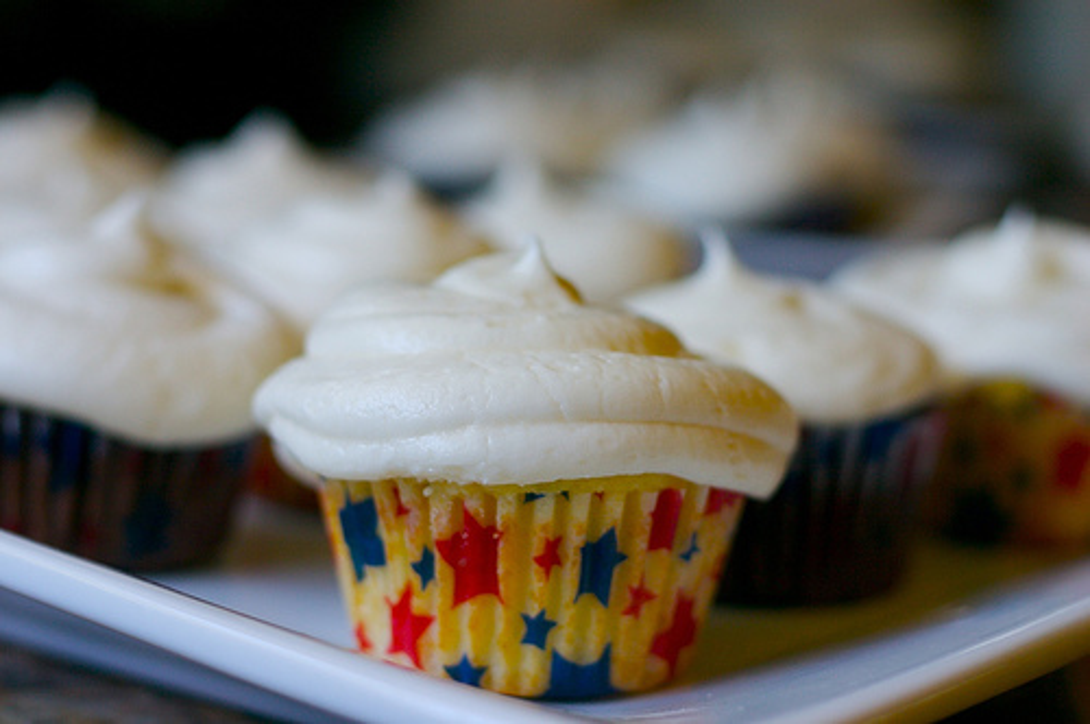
The 3D distance between the cupcake at 522,476 and the dark blue cupcake liner at 836,515 comes to 106 millimeters.
The object referred to as the frosting swirl at 517,391 is roughly 77 millimeters long.
From the lens, the dark blue cupcake liner at 836,515 is about 375 millimeters away.
The image puts the frosting swirl at 517,391 at a depth of 287 millimeters.
The physical width of the cupcake at 522,476 comes out to 75 millimeters.
Looking through the camera, the cupcake wrapper at 528,581 is about 303 millimeters away.
Seen from the camera, the cupcake at 522,476 lies at a depth of 288 millimeters.
